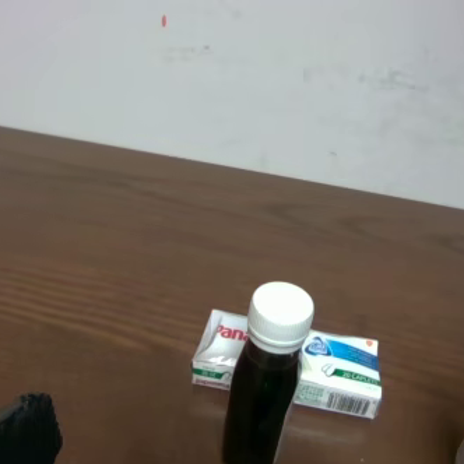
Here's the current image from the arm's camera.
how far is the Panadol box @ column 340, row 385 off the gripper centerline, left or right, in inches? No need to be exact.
About 2 inches to the right, I think.
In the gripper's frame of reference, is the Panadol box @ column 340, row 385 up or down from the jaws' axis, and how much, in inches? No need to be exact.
Go 5 inches down.
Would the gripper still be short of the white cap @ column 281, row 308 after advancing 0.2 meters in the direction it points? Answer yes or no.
No.
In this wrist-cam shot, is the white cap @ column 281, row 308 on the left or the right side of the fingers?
Right, judging by the image.
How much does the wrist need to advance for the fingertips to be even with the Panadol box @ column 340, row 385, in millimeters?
Around 146 millimeters forward.
